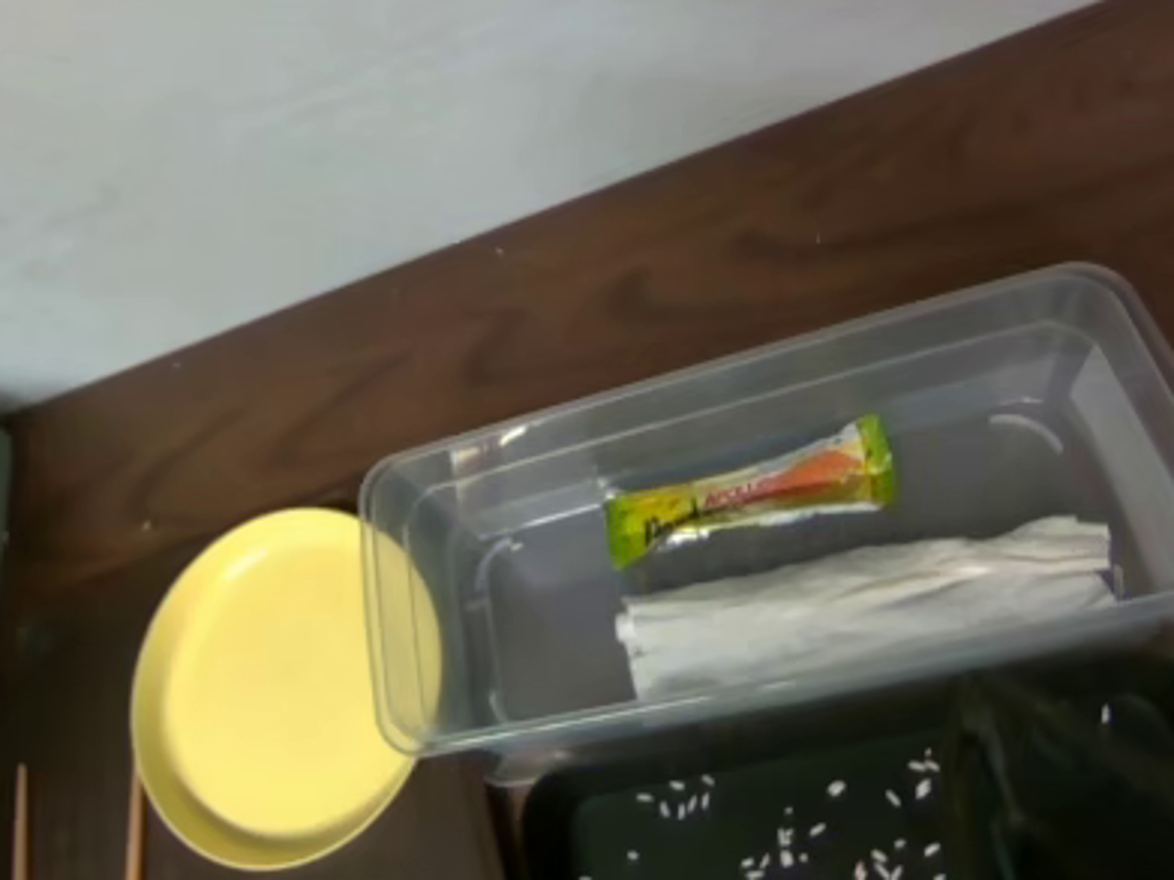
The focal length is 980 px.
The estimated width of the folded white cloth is 5 centimeters.
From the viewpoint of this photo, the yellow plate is 52 centimeters away.
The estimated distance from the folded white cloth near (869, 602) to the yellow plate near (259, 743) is 32 centimeters.
